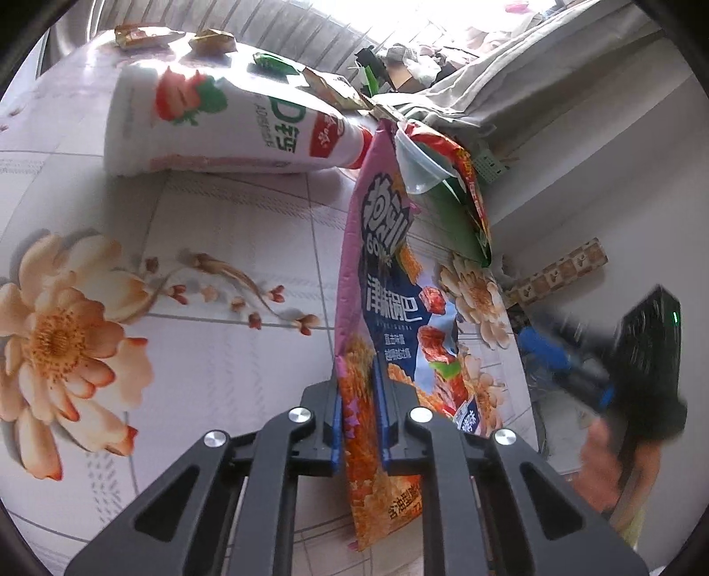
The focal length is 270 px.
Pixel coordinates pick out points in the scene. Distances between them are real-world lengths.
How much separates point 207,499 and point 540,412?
2.012 metres

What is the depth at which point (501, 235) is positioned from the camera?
52.18 inches

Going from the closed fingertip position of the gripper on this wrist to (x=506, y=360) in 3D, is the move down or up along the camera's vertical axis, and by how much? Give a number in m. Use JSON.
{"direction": "down", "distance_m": 0.034}

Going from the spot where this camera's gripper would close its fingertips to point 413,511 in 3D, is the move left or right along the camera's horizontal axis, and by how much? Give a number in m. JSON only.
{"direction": "right", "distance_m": 0.030}

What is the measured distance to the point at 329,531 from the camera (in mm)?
93

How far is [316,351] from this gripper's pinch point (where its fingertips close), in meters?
0.022

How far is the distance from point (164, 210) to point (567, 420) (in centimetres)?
206.9

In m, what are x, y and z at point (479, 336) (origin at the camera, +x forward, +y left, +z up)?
(0.248, -0.124, -0.037)

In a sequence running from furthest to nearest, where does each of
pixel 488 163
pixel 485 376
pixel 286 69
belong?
1. pixel 488 163
2. pixel 286 69
3. pixel 485 376

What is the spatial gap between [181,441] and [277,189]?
0.160m

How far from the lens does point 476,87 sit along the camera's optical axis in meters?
0.750

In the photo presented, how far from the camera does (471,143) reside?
99.3cm

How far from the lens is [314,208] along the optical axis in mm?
186

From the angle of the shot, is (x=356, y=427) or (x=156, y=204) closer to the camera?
(x=356, y=427)

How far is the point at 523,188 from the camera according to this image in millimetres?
1073

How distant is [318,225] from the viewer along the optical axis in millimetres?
180

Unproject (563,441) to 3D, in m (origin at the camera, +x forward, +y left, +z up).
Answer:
(1.245, -1.418, -0.964)

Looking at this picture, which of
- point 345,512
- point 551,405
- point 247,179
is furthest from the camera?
point 551,405

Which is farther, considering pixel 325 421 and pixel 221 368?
pixel 221 368

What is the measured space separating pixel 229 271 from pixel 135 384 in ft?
0.234

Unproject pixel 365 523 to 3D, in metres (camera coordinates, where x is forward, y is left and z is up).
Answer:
(0.088, -0.005, -0.097)

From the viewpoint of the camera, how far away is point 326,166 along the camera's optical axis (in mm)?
184

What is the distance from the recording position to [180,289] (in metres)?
0.106

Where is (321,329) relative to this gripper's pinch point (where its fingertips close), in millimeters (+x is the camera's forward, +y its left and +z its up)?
(14, 17, 18)

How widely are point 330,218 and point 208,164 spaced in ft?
0.311

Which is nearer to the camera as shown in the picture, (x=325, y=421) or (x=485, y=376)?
(x=325, y=421)

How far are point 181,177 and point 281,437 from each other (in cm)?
15.1
